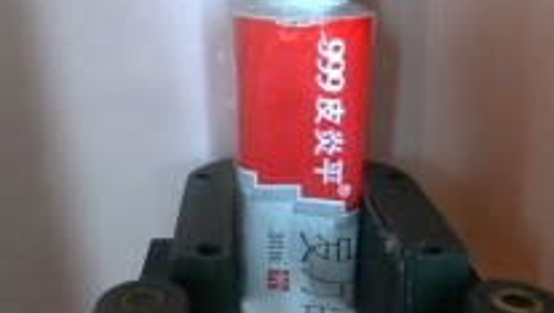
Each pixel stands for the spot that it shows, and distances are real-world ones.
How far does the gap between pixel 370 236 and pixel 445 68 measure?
4.6cm

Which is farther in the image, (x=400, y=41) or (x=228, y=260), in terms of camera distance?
(x=400, y=41)

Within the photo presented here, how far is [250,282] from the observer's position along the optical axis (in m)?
0.091

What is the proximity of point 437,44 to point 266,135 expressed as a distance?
48 mm

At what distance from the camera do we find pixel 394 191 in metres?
0.092

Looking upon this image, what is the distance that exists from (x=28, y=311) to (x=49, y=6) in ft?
0.194

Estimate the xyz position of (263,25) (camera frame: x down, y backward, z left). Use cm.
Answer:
(-1.8, -8.1, 0.2)

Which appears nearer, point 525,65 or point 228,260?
point 228,260

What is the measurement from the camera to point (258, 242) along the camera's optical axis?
0.293 ft

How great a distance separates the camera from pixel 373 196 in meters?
0.091

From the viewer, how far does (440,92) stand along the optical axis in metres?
0.118

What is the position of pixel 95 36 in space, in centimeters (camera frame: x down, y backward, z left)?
(-2.1, -10.0, 3.2)

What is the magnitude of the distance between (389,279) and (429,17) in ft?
0.186

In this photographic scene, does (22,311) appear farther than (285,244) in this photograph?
Yes

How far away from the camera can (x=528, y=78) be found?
11.9cm

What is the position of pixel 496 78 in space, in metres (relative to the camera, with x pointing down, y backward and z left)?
(-0.015, -0.118, -0.043)

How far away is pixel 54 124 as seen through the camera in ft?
0.337

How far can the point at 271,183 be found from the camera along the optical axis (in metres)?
0.087

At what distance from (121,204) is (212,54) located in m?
0.034

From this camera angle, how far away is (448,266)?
76 millimetres

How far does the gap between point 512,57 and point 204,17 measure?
0.061 meters
